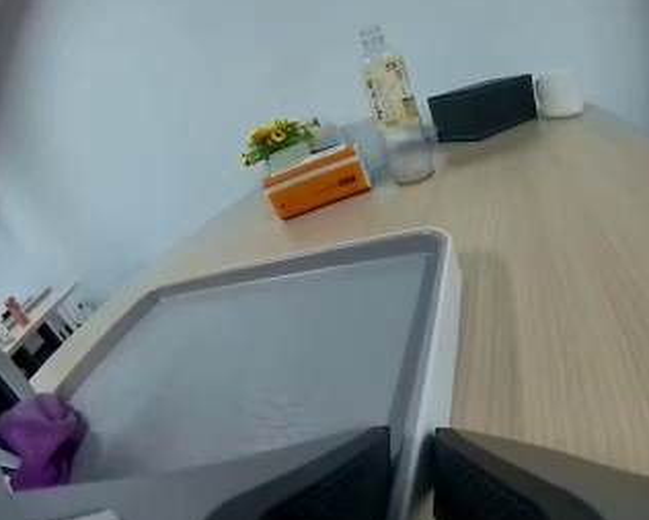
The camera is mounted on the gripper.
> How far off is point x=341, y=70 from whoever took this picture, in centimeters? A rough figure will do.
78cm
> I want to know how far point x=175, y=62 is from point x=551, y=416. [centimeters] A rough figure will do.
132cm
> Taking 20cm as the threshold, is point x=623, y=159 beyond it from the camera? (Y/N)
Y
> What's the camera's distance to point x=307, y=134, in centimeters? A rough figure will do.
88cm
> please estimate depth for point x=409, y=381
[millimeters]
131mm
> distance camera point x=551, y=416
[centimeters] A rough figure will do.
9cm
